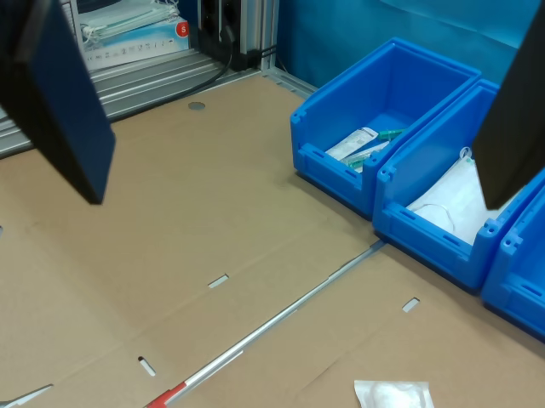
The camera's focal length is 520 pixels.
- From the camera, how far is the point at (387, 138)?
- roughly 0.828m
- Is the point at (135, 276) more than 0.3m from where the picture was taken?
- yep
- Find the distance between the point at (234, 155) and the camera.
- roughly 0.822m
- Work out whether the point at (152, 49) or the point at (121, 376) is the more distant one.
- the point at (152, 49)
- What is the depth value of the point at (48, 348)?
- roughly 0.531m
